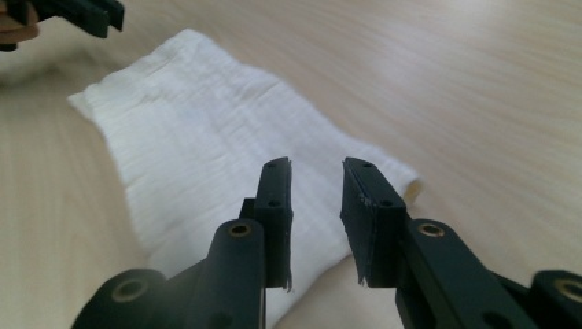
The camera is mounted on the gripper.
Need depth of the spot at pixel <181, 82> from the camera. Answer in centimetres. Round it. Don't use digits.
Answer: twenty-eight centimetres
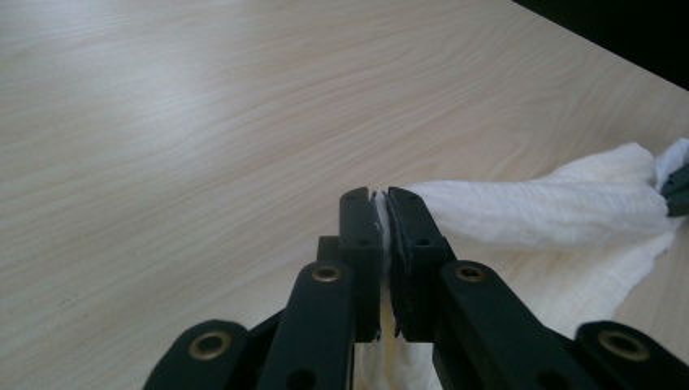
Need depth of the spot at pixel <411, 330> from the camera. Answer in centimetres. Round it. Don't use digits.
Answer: eight centimetres
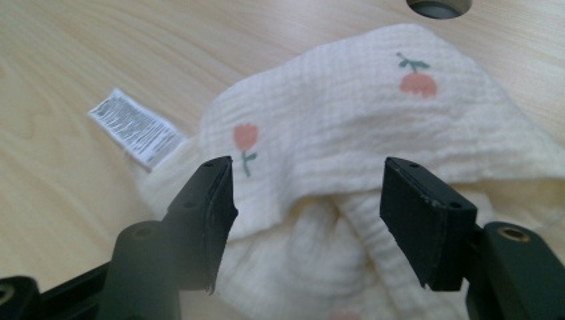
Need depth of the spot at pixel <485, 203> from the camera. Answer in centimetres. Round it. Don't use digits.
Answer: thirteen centimetres
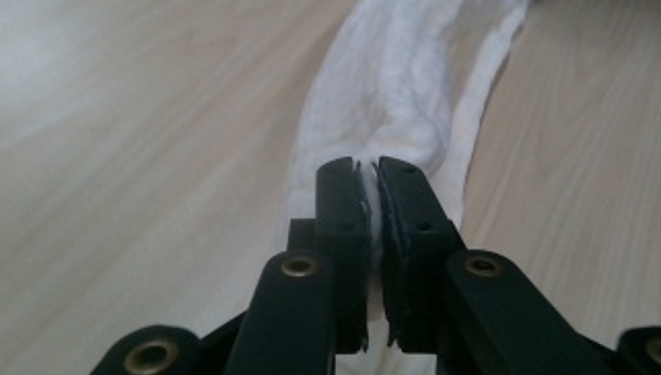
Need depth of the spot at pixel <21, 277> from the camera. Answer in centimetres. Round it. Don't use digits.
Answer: fifteen centimetres
